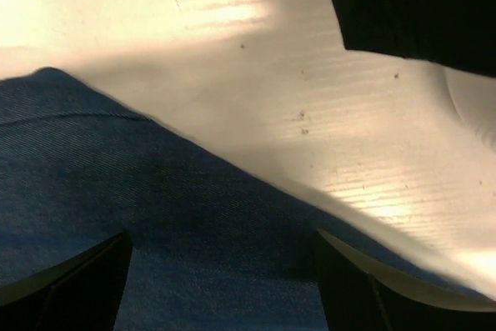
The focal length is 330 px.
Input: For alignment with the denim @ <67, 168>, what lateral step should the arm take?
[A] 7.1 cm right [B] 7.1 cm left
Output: B
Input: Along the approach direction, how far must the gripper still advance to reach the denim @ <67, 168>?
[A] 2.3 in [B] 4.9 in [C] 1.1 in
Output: C
